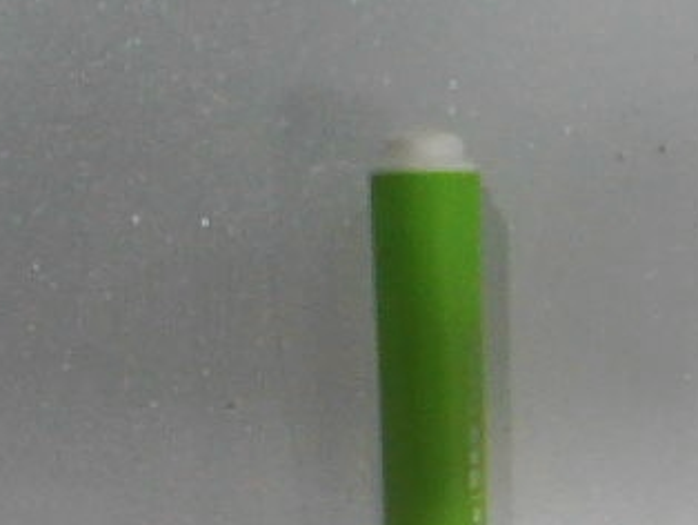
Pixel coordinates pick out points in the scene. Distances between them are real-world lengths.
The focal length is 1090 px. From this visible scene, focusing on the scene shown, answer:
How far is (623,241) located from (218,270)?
61mm

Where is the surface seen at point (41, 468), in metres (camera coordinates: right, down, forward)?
(-0.046, 0.031, 0.170)

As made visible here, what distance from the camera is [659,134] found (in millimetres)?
160

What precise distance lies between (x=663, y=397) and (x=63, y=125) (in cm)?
9.8

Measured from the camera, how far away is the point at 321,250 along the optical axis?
0.165 metres

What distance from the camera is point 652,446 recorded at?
0.531 ft

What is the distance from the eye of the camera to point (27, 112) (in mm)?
168

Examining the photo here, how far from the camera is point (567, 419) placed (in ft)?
0.535

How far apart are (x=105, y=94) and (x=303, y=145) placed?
29 millimetres

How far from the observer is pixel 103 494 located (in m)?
0.169

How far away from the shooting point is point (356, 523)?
0.167m

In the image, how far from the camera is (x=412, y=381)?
151 mm

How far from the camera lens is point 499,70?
0.530 ft

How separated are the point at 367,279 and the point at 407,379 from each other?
0.020 meters

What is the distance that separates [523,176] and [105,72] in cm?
6.3

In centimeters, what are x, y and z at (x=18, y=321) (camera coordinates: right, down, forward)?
(-4.9, 0.9, 16.9)

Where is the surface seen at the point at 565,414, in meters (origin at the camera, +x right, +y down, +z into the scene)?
(0.033, 0.023, 0.163)
